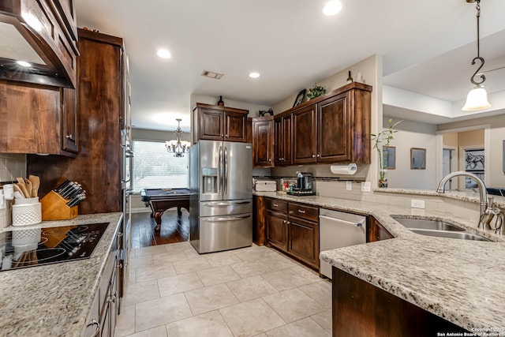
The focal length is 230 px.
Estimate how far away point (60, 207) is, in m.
1.765
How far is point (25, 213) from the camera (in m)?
1.593
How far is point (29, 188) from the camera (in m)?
1.644
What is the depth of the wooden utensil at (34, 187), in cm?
168.1
